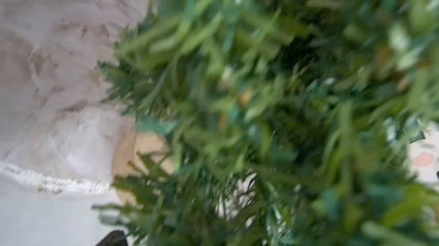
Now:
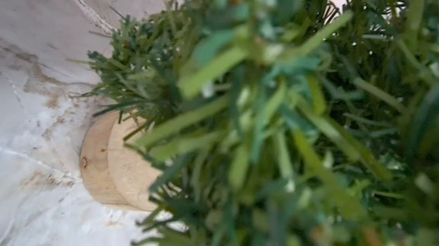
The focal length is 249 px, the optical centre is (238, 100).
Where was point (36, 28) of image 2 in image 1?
out of view
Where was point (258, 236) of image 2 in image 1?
moved
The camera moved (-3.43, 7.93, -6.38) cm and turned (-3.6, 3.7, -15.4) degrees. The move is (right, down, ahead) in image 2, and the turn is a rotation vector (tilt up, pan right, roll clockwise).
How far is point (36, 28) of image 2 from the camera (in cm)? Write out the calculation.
Match in image 1: out of view, so can't triangulate
Depth by eye ≈ 20.9 cm
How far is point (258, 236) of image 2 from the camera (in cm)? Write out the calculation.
Match in image 1: it moved, so can't triangulate
Depth by eye ≈ 5.2 cm
